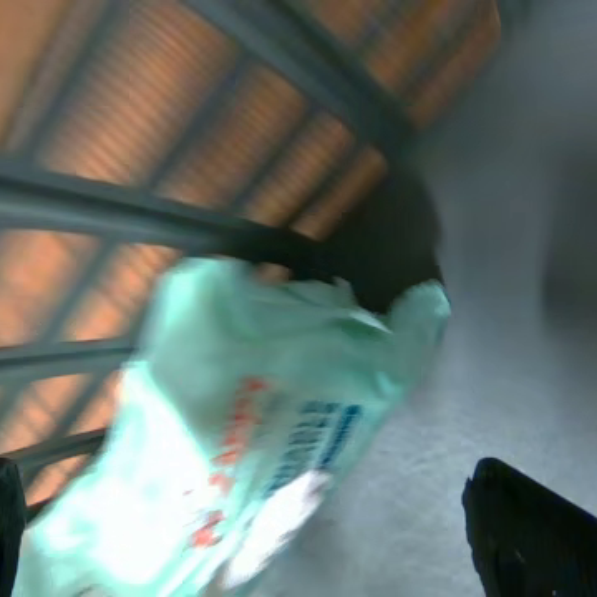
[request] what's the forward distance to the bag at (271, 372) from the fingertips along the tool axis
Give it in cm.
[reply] Roughly 1.8cm.
